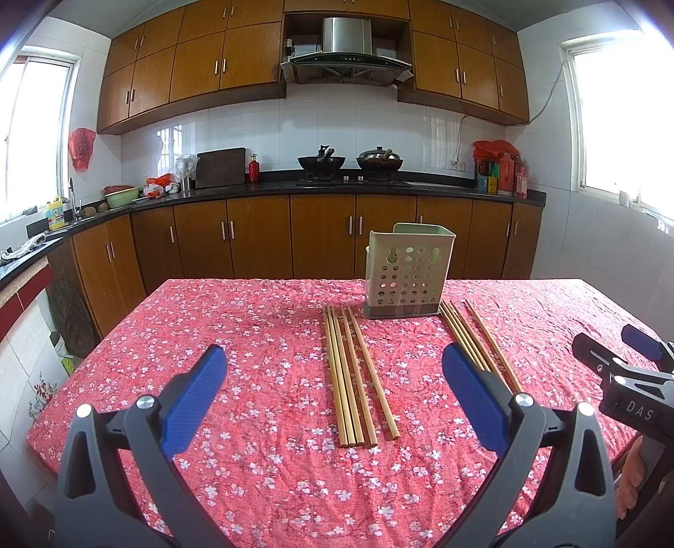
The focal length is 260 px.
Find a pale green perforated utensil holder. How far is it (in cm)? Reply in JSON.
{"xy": [407, 272], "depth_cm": 38.1}
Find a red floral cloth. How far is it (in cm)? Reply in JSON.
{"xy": [253, 337], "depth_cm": 35.8}
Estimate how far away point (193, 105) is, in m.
1.412
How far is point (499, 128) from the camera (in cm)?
179.8
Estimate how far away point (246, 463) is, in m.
0.177
